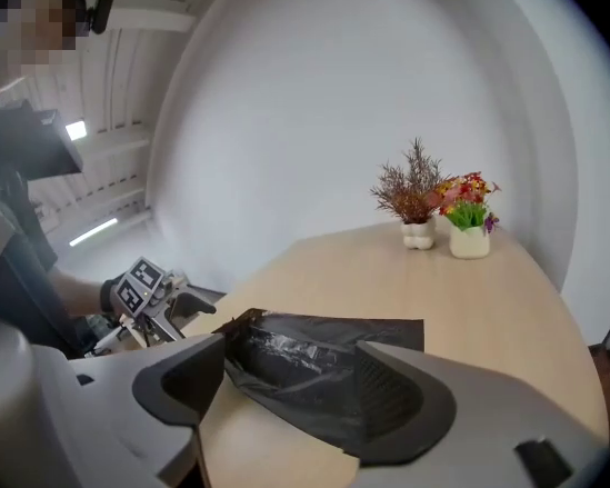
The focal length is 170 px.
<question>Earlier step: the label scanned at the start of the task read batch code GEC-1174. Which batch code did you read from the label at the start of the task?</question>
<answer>The batch code on the label was GEC-1174.</answer>
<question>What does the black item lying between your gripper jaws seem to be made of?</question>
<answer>It seems to be made of thin, shiny plastic.</answer>
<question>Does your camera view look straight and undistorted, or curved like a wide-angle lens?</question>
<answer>Curved, like a wide-angle lens</answer>
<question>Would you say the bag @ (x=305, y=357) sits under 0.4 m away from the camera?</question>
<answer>yes</answer>
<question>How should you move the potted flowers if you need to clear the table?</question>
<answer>Grip the pot gently, keep it upright</answer>
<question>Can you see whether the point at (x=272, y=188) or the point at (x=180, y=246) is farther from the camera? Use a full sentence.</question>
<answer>Between the point at (x=272, y=188) and the point at (x=180, y=246), the one lying at greater depth is the point at (x=180, y=246).</answer>
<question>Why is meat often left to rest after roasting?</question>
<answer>So it keeps its juices</answer>
